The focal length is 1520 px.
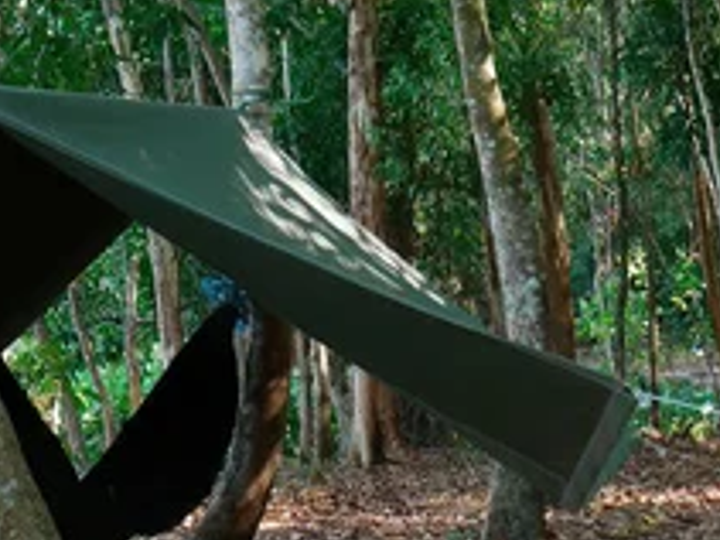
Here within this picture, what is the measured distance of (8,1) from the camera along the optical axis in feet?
20.1

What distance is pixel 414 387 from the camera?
2.58 m

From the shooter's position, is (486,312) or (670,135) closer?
(670,135)

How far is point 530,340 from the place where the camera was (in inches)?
199

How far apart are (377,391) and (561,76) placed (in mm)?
2068

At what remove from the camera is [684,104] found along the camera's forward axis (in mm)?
7434

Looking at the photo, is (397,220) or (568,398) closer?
(568,398)

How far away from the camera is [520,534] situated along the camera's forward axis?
5103 millimetres

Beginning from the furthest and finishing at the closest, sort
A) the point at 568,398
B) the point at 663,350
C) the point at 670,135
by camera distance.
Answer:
the point at 663,350
the point at 670,135
the point at 568,398

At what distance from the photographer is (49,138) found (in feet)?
8.49

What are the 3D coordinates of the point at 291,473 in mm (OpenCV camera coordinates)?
(-378, 1125, 8357)

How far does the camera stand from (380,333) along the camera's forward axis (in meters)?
2.48

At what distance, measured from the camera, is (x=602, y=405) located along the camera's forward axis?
2.45 meters

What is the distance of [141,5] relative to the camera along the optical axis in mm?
5514

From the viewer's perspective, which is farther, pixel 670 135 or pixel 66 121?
pixel 670 135

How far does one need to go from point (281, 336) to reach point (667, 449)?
5660 mm

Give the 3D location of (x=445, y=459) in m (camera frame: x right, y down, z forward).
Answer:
(0.51, 1.13, 9.01)

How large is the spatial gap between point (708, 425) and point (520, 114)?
307 cm

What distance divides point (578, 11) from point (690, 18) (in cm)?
329

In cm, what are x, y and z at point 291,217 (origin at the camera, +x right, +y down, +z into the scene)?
(-13, -10, 289)

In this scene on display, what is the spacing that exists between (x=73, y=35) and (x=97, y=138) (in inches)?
165

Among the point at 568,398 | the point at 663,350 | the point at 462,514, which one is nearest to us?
the point at 568,398

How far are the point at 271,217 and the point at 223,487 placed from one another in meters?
0.89
